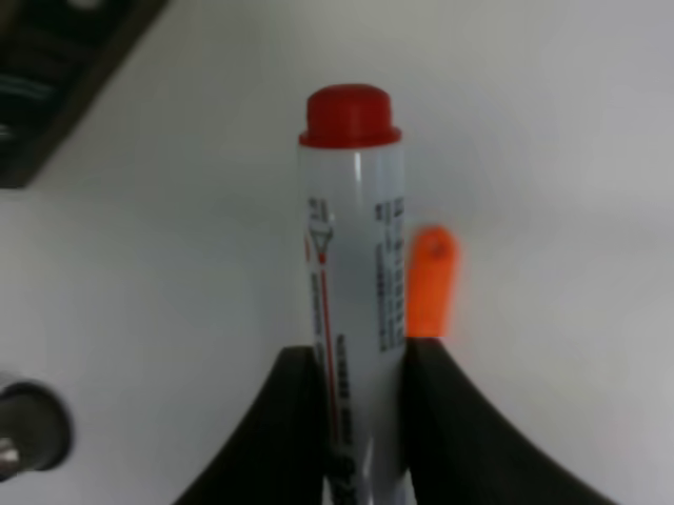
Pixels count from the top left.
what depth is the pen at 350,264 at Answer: The camera is 9.6 centimetres from the pen at 350,264.
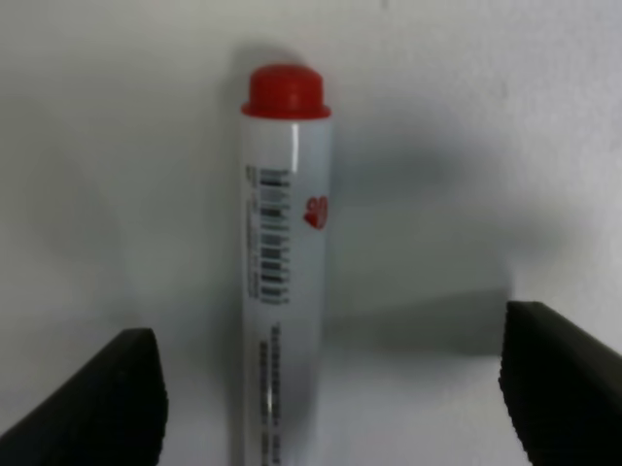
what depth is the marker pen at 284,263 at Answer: The camera is 10.3 centimetres from the marker pen at 284,263.
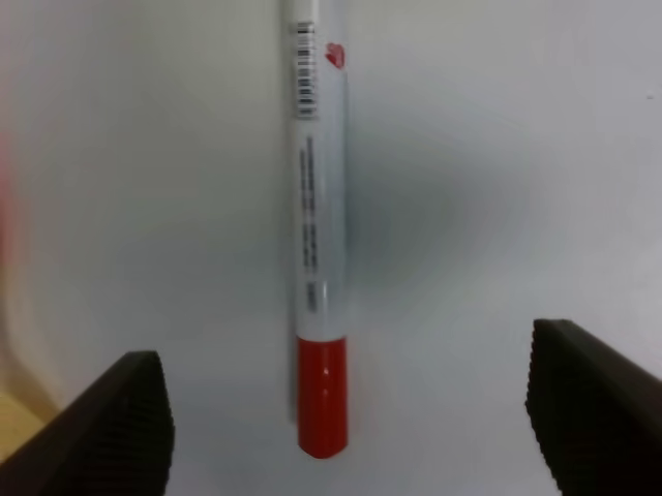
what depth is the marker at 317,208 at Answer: The camera is 17.5 centimetres from the marker at 317,208.
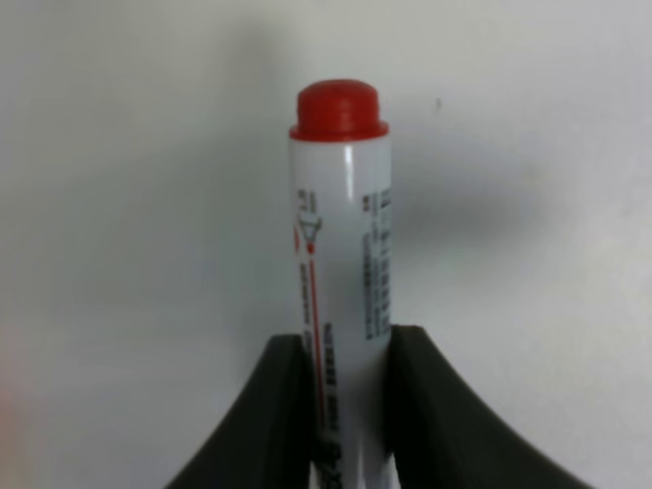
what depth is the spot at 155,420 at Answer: The camera is 16.8 centimetres from the spot at 155,420.
